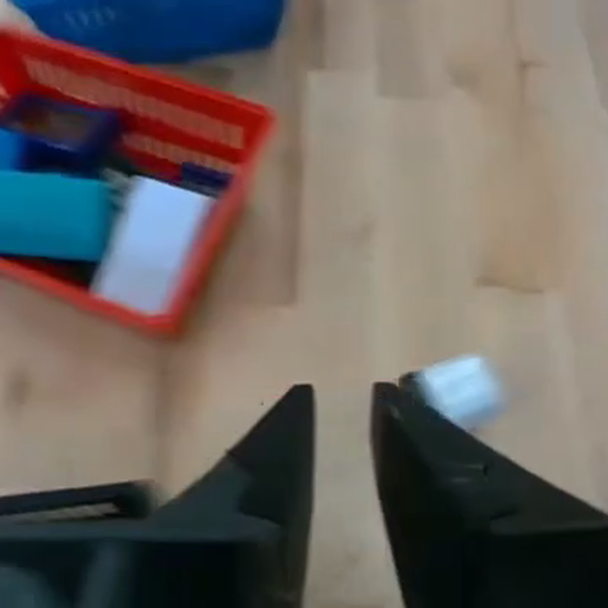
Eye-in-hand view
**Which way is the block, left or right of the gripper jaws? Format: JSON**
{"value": "right"}

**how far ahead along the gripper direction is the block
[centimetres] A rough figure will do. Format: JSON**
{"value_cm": 10}

